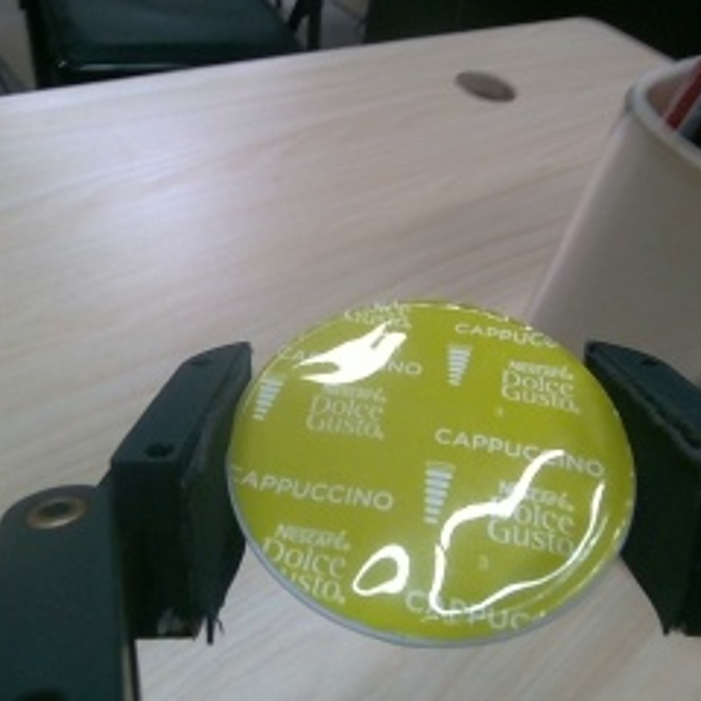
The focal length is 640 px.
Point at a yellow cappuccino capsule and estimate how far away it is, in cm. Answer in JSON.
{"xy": [430, 474], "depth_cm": 7.8}
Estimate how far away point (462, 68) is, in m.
0.513
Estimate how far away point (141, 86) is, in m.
0.403
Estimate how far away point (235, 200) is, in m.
0.342
